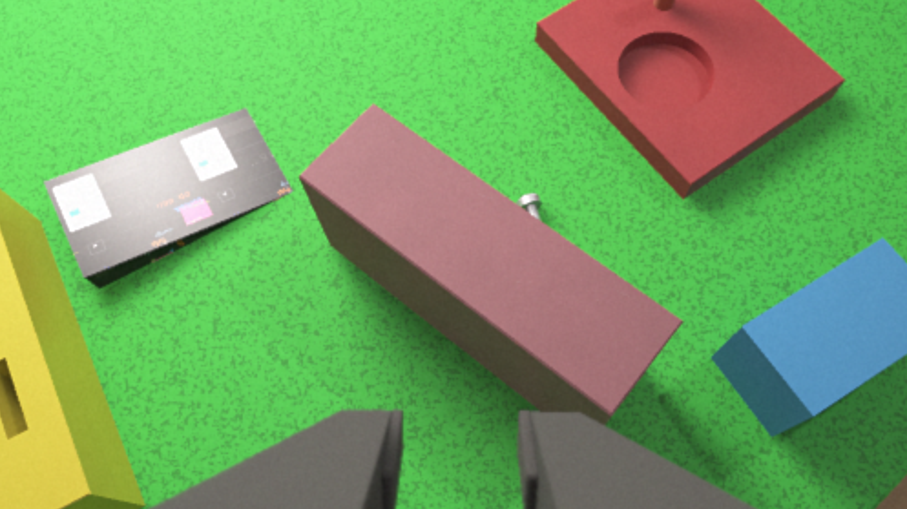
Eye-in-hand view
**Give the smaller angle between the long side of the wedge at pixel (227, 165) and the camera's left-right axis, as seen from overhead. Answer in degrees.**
30°

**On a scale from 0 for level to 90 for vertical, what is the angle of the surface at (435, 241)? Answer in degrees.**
0°

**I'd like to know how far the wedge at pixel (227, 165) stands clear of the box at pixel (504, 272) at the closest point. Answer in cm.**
3.4 cm

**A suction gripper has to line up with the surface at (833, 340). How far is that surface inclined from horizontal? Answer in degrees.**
0°

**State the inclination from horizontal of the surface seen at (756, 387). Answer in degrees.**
90°

